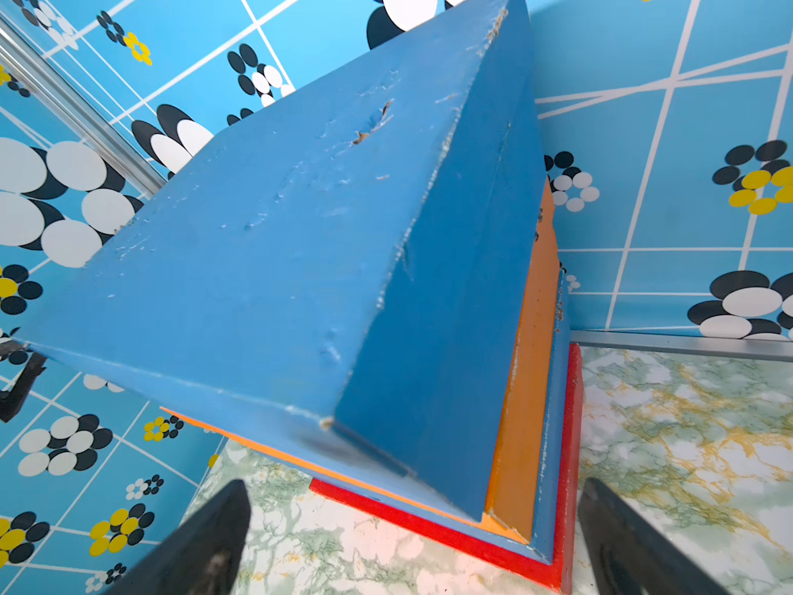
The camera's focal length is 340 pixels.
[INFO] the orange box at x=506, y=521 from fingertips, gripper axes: 58 mm right, 106 mm down and 63 mm forward
